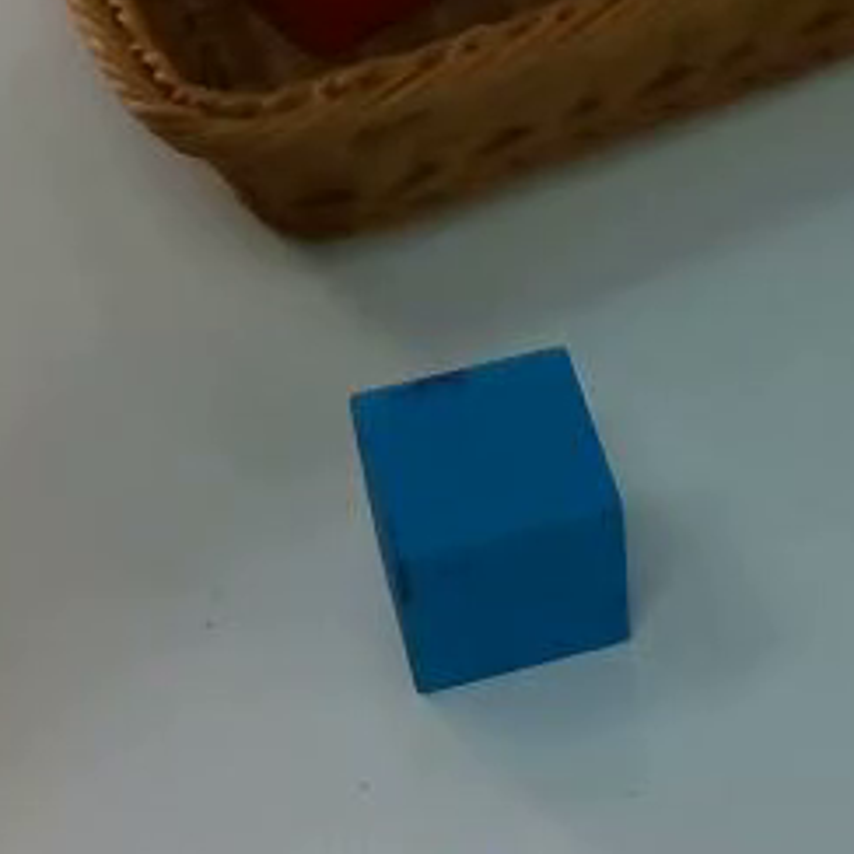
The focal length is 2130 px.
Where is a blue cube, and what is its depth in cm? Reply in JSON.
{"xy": [491, 516], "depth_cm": 44.1}
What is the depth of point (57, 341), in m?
0.550
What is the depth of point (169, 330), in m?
0.551
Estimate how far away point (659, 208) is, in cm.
57.2
